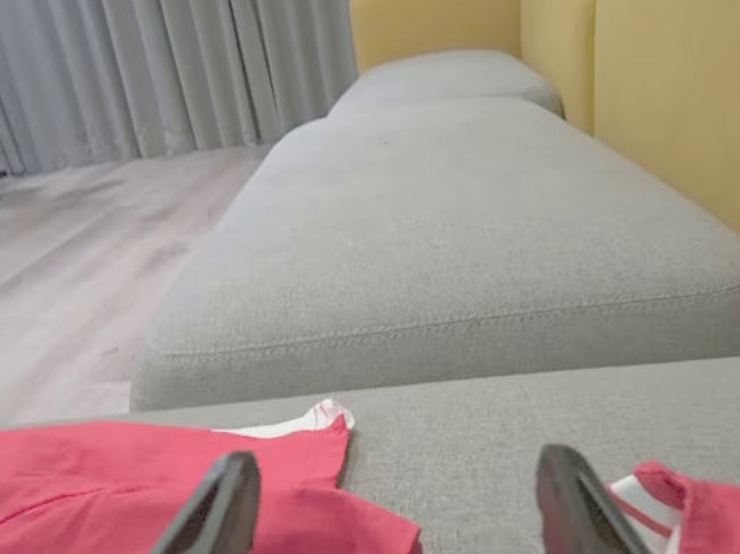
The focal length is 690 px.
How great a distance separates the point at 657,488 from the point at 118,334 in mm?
1478

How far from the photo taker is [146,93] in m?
3.694

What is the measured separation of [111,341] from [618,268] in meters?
1.201

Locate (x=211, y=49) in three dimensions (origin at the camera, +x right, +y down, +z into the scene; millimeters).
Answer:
(-760, -1069, 3616)

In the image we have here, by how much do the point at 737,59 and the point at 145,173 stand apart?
3.021 metres

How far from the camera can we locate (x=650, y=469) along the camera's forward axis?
19.4 cm

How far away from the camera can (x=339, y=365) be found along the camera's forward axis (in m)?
0.538

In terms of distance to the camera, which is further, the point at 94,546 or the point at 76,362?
the point at 76,362

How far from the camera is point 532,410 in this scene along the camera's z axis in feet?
1.073

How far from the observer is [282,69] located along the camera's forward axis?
142.59 inches

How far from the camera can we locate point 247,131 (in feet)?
12.206

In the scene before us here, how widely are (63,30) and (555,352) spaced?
12.150ft

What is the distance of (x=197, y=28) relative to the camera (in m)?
3.586

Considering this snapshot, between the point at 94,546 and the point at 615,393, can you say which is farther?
the point at 615,393

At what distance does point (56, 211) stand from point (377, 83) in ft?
4.871

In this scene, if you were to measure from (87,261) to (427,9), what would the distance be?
150.2cm

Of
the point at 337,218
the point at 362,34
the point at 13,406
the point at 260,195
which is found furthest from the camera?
the point at 362,34

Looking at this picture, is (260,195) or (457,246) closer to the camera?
(457,246)

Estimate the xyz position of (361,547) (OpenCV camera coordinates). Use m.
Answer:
(-0.003, 0.083, 0.203)

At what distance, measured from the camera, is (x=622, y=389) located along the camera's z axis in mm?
340

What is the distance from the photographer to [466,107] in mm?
1308

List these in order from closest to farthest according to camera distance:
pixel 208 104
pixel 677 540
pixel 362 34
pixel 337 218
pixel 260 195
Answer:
1. pixel 677 540
2. pixel 337 218
3. pixel 260 195
4. pixel 362 34
5. pixel 208 104

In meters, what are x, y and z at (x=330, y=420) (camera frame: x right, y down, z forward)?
(-0.018, 0.065, 0.312)
